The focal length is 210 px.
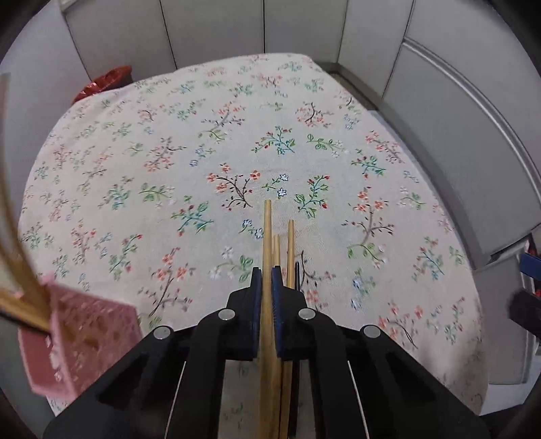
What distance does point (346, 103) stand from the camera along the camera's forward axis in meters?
0.261

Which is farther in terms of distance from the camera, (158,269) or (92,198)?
(92,198)

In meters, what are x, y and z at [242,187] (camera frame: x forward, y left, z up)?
(0.201, 0.023, 0.035)

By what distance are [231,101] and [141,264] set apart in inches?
9.50

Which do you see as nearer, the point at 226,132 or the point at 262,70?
the point at 226,132

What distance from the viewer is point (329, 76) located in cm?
30.0

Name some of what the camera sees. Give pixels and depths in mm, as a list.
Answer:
- floral tablecloth (203, 135): 232 mm
- dark chopstick (297, 274): 165 mm

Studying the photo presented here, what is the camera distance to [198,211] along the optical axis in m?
0.191

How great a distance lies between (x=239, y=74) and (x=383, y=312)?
39.7 centimetres

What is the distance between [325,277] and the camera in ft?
0.537

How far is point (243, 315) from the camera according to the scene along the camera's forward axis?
77 mm

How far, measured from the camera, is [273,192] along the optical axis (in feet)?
0.650

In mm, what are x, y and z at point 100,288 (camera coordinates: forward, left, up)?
(156, 172, -67)

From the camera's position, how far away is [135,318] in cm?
14.6

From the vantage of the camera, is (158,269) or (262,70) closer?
(158,269)

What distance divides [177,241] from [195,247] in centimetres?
1.9

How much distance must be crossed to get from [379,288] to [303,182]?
124 millimetres

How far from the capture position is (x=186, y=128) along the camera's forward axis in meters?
0.238
